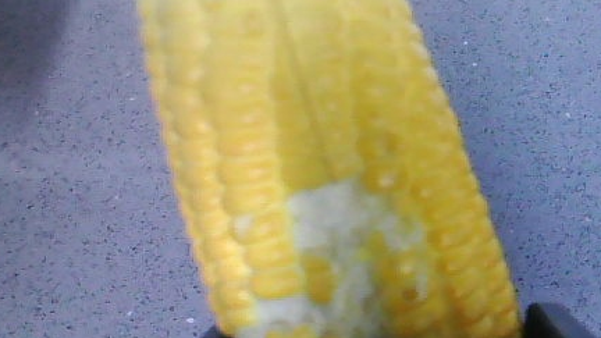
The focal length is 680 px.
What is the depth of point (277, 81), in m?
0.09
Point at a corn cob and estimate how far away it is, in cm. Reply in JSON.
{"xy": [344, 242], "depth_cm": 9.3}
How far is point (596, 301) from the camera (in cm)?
41.2
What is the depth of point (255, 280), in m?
0.10
